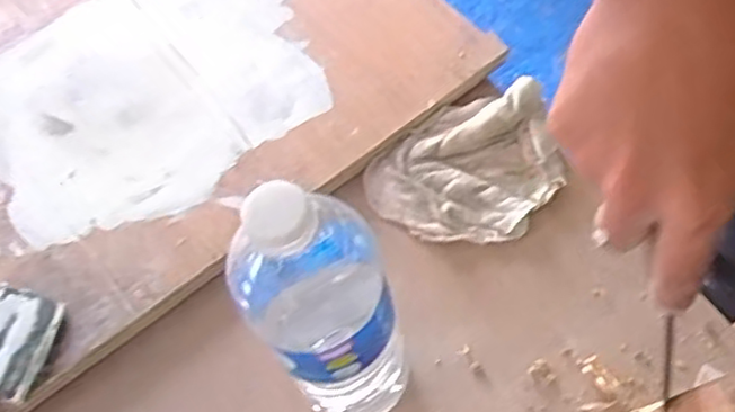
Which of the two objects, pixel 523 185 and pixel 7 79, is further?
pixel 7 79

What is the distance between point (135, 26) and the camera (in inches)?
28.72

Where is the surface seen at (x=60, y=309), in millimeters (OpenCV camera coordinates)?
(-229, 77, 588)

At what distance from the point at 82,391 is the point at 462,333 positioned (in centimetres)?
28.3

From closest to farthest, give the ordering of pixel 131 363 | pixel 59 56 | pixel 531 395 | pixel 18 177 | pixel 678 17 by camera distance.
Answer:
pixel 678 17 < pixel 531 395 < pixel 131 363 < pixel 18 177 < pixel 59 56

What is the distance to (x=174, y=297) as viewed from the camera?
593 mm

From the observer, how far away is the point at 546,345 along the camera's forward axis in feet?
1.783

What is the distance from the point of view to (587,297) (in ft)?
1.826

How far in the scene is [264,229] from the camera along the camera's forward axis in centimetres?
33.7

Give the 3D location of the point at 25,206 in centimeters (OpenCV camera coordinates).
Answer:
(-28.2, -0.1, 64.8)

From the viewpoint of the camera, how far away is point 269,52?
0.696 metres

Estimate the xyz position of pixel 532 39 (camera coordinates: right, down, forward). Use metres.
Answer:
(0.367, -0.369, 1.602)

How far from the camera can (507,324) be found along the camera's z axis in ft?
1.828

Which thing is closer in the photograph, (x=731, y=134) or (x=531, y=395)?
(x=731, y=134)

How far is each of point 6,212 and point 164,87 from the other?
0.545 feet

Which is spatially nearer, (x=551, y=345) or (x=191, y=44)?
(x=551, y=345)

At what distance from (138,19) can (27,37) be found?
0.115m

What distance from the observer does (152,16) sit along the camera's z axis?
0.731 m

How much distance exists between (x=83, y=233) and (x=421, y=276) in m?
0.276

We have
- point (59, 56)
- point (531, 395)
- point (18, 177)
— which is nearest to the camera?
point (531, 395)

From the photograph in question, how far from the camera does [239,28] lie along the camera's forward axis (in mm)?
714

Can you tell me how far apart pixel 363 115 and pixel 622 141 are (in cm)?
39.0

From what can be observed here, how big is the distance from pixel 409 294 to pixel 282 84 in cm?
22.9
